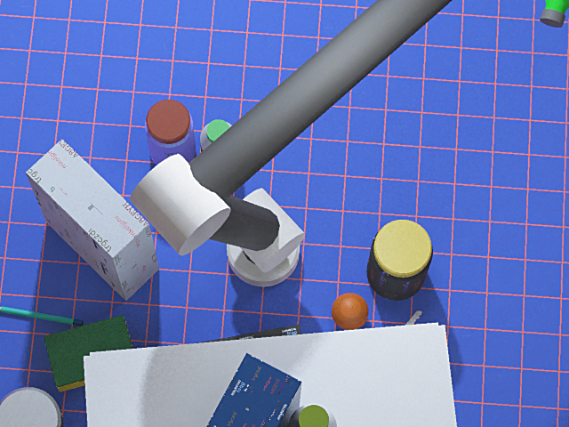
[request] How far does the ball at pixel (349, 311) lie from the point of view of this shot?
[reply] 7.4 ft
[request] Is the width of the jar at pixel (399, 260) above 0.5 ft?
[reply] No
